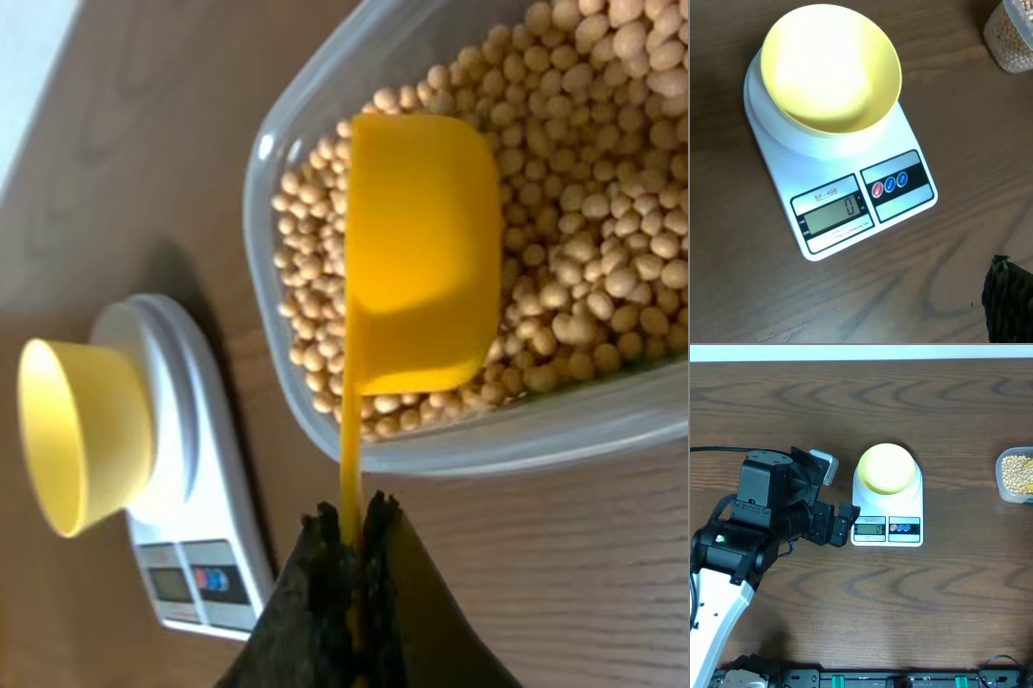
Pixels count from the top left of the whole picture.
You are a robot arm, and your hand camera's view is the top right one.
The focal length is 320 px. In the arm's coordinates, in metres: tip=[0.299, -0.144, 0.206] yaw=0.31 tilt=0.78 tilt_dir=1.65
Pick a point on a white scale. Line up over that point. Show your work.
White scale: at (854, 200)
Spot straight below the gripper: (782, 268)
Error right in the image ~ 0.063 m
Error up in the image ~ 0.063 m
Image right, in the arm's axes = (cos(yaw), sin(yaw)) = (cos(0.31), sin(0.31)) = (0.952, 0.305)
Image up, in the arm's axes = (-sin(yaw), cos(yaw)) = (-0.305, 0.952)
Move = error right * image right + error up * image up = 0.063 * (0.952, 0.305) + 0.063 * (-0.305, 0.952) = (0.041, 0.079) m
Target = tip + move = (0.299, -0.144) + (0.041, 0.079) = (0.340, -0.065) m
Length of the move = sqrt(0.041**2 + 0.079**2) = 0.089 m
Lined up before the move (within 0.02 m)? 0.089 >= 0.02, so no
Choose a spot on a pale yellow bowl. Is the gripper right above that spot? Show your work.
Pale yellow bowl: at (831, 67)
Spot straight below the gripper: (782, 268)
Error right in the image ~ 0.030 m
Error up in the image ~ 0.183 m
Image right, in the arm's axes = (cos(yaw), sin(yaw)) = (cos(0.31), sin(0.31)) = (0.952, 0.305)
Image up, in the arm's axes = (-sin(yaw), cos(yaw)) = (-0.305, 0.952)
Move = error right * image right + error up * image up = 0.030 * (0.952, 0.305) + 0.183 * (-0.305, 0.952) = (-0.027, 0.183) m
Target = tip + move = (0.299, -0.144) + (-0.027, 0.183) = (0.272, 0.039) m
Length of the move = sqrt((-0.027)**2 + 0.183**2) = 0.185 m
Lined up (within 0.02 m)? 0.185 >= 0.02, so no
